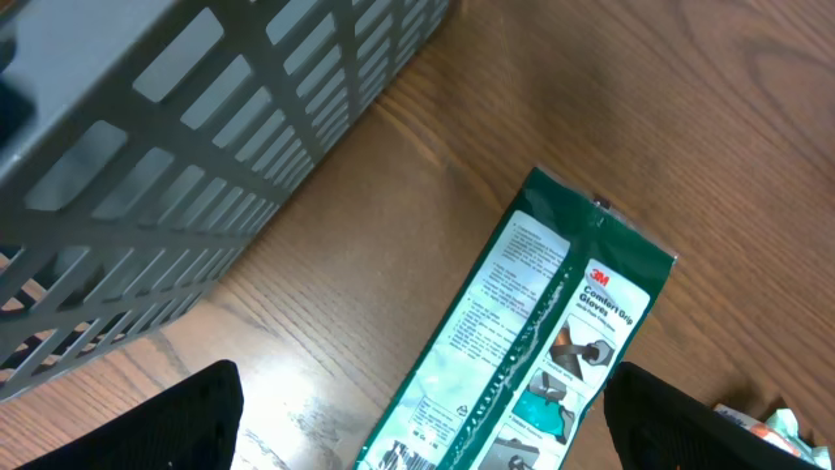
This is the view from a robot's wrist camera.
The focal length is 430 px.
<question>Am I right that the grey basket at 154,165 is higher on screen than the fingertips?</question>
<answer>yes</answer>
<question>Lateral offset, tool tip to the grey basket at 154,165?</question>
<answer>7.8 centimeters left</answer>
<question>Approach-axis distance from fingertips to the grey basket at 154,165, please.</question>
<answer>5.0 centimeters</answer>
